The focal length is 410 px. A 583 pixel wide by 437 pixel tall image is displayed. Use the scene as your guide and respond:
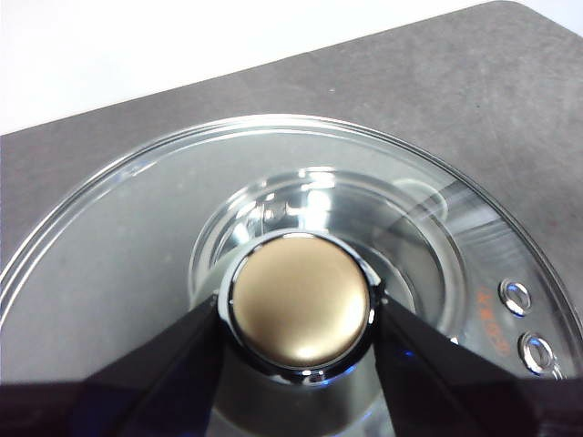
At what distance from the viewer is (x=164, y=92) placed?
2.462ft

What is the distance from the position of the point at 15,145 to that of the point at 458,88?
764 mm

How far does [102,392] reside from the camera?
0.071 meters

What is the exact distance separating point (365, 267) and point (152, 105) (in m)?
0.695

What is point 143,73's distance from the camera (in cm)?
70.6

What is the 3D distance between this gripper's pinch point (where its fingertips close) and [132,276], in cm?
41.5

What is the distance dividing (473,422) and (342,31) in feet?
2.885

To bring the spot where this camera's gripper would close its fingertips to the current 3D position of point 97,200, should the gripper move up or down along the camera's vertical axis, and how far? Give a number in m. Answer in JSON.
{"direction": "up", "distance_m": 0.038}

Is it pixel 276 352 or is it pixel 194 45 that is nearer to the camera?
pixel 276 352

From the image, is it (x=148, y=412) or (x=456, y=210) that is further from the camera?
(x=456, y=210)

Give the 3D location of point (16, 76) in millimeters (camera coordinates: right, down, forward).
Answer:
(-416, -212, 612)

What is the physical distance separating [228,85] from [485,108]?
46.3cm

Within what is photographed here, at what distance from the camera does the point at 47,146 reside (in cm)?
65.9

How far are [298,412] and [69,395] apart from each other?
3.06 inches

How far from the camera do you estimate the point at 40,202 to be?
0.587m

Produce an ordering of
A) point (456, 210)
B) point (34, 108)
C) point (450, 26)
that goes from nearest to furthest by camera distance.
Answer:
point (456, 210) < point (34, 108) < point (450, 26)

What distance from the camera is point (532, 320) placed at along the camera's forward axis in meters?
0.225

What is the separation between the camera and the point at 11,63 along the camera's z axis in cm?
59.6

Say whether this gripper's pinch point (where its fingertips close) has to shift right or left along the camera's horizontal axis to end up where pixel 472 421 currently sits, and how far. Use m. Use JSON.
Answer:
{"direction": "right", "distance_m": 0.033}

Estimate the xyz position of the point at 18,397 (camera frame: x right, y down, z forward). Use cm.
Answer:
(-3.7, 2.4, 5.5)

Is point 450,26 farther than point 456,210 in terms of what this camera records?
Yes

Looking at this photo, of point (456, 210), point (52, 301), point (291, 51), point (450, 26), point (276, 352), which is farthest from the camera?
point (450, 26)

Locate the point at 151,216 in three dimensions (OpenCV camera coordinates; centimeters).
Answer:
(-16.0, -0.3, 45.4)

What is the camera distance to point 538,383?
62 mm

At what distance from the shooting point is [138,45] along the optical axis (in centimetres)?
66.7

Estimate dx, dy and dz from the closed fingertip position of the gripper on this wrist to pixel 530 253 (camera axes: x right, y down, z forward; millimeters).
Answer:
(131, -7, 102)

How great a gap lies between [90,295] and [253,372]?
441 millimetres
